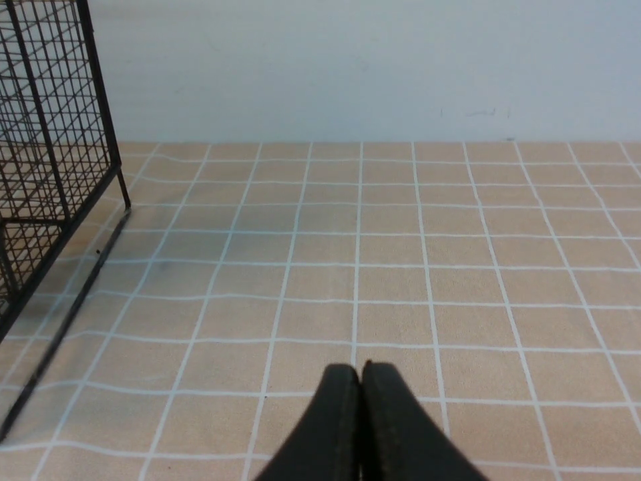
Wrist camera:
> Could you estimate how far the surface at <23, 216> is from the camera (centimeters)? Roughly is fine. Just the number.
49
> how far apart the surface at <23, 216> and the surface at <443, 325>
Use centimeters. Roughly is fine. Just the number.
34
> the surface at <613, 65> vs the surface at <551, 307>, which is further away
surface at <613, 65>
> From where this photo was taken, how far away is the surface at <592, 337> (centimeters)? Roughly is fine. Just the number.
36
> Which is farther from the spot the photo was taken from, the surface at <449, 201> or the surface at <443, 325>?
surface at <449, 201>
